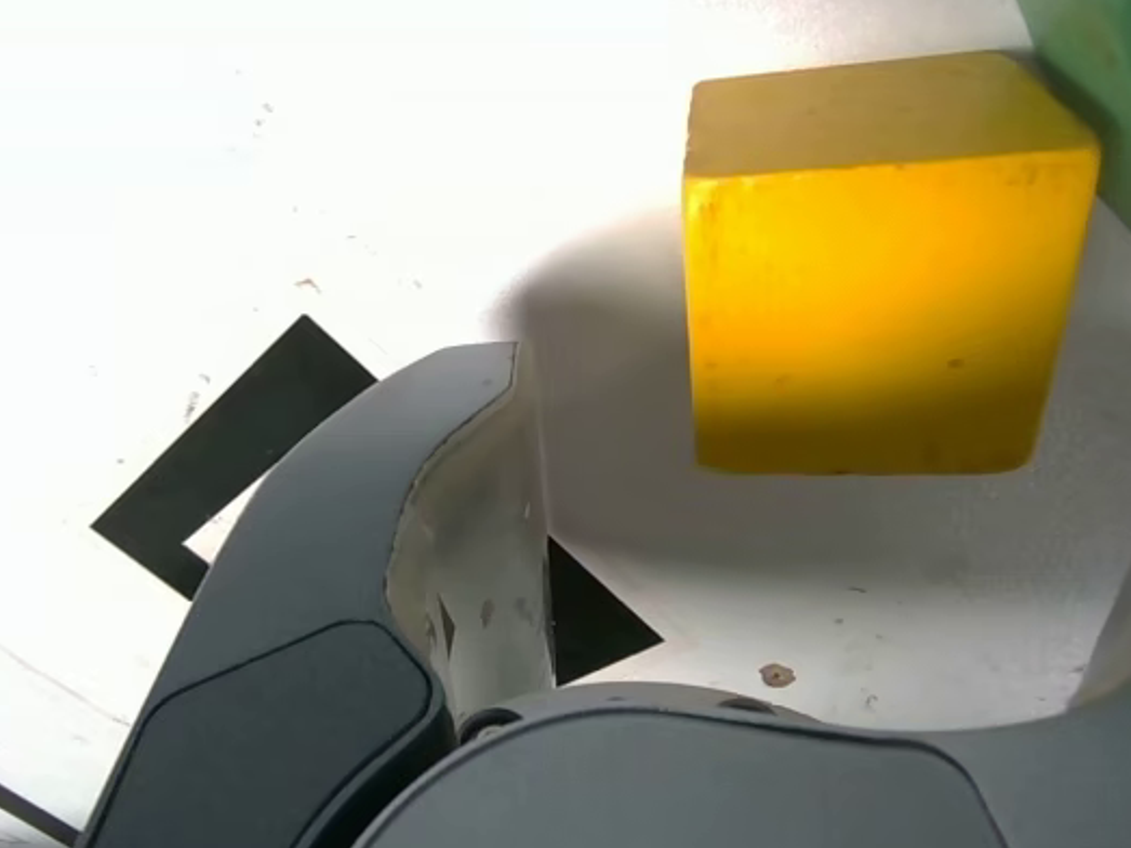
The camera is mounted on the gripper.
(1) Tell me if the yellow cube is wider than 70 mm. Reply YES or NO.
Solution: NO.
